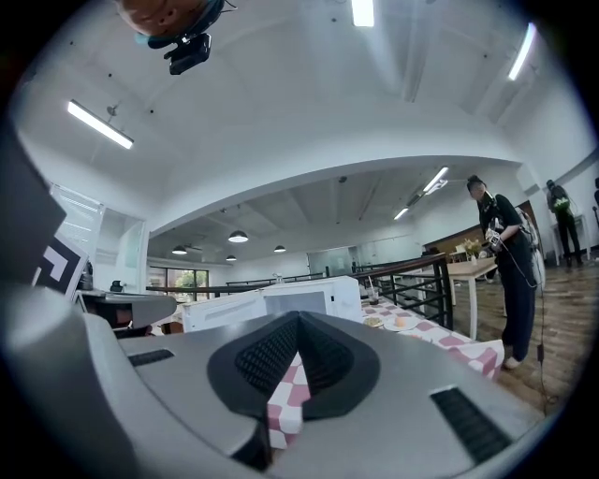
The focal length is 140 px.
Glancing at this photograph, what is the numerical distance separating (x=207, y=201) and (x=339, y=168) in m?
1.841

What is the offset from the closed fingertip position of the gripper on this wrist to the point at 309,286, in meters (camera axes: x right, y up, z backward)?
(0.042, -0.151, -0.475)

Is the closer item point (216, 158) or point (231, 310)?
point (231, 310)

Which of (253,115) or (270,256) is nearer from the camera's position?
(253,115)

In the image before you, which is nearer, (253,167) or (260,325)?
(260,325)

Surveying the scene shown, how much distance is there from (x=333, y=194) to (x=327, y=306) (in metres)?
3.228

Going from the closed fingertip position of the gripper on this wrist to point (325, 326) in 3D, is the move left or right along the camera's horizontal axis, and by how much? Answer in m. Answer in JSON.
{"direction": "right", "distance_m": 0.022}

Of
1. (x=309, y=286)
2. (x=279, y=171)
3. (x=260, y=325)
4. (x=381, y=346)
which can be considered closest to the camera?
(x=381, y=346)

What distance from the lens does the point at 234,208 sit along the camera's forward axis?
3.414 meters

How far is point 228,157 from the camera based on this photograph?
182.6 cm

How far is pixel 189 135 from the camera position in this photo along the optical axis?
1.709m

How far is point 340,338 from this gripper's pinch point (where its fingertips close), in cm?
4.9

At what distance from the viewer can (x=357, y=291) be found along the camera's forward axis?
0.506 m

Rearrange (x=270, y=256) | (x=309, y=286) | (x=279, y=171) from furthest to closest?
(x=270, y=256) > (x=279, y=171) > (x=309, y=286)

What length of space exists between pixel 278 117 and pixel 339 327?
97.60 inches

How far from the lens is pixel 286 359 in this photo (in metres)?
0.086

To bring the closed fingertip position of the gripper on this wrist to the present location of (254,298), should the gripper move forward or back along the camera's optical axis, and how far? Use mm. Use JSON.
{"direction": "forward", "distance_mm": 446}

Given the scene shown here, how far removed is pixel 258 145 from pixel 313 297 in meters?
2.007

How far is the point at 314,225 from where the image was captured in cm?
454.1

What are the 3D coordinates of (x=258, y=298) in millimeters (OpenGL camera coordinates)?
(-185, -265, -581)

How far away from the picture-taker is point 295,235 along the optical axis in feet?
15.106

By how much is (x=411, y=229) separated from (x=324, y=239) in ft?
9.408

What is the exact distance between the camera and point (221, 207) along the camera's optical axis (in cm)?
190.8

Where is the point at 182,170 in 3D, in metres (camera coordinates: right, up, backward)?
(-2.270, 1.305, -2.111)

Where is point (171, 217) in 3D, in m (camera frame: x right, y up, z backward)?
(-2.313, 0.376, -2.010)

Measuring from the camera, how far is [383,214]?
417.5 cm

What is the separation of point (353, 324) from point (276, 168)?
1801mm
